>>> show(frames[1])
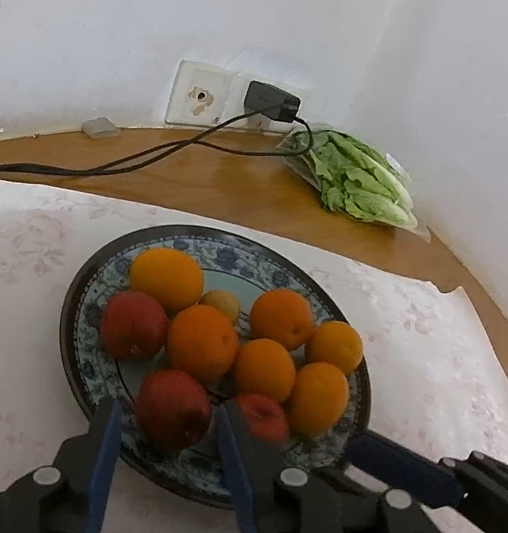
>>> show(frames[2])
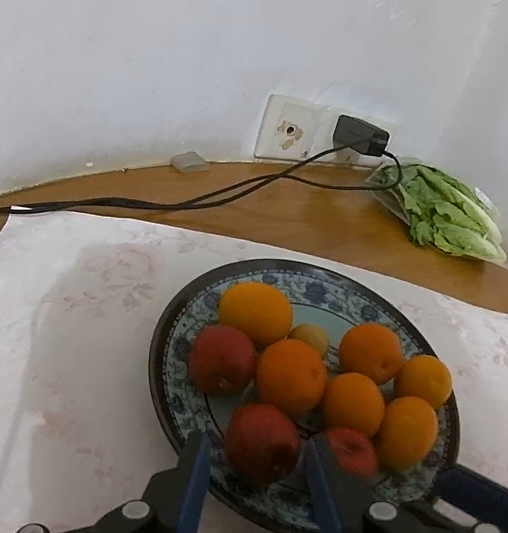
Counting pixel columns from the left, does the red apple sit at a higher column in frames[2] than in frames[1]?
Yes
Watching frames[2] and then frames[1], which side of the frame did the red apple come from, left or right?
Right
